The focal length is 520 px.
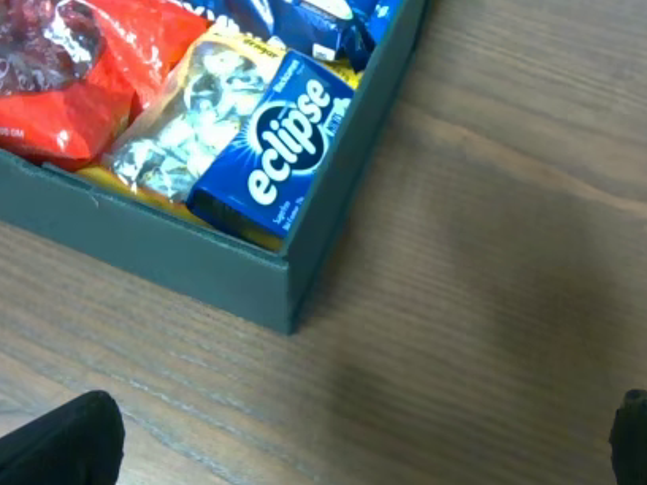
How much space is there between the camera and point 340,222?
0.239 metres

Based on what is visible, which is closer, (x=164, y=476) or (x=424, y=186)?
(x=164, y=476)

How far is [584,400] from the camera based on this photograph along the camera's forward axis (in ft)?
0.689

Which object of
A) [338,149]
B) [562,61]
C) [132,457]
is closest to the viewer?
[338,149]

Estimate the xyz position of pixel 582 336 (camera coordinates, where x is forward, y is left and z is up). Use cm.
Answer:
(22.1, -11.6, -4.2)

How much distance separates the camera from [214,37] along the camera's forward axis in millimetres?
231

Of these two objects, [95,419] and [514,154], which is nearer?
[95,419]

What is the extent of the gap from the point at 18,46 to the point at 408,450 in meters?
0.225

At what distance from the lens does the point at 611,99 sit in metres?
0.282

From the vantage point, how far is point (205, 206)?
17.5 cm

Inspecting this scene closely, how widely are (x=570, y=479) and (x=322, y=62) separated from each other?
0.201m

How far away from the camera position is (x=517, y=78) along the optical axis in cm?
28.4

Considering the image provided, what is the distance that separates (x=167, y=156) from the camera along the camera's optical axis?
21.2 centimetres

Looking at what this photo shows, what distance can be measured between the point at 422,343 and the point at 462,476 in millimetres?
54

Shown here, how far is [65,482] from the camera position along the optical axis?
82 mm

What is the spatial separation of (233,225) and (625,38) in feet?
0.917

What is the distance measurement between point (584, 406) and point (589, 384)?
0.40 inches

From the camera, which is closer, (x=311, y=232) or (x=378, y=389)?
(x=311, y=232)

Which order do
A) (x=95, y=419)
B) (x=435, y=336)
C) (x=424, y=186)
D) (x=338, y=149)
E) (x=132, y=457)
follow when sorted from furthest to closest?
(x=424, y=186) → (x=435, y=336) → (x=132, y=457) → (x=338, y=149) → (x=95, y=419)

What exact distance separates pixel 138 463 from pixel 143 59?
167 mm

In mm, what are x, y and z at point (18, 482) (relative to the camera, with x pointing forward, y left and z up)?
(71, 41, -32)

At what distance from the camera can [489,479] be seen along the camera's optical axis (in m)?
0.195

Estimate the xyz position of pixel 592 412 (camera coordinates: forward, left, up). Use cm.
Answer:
(20.8, -11.3, -7.2)
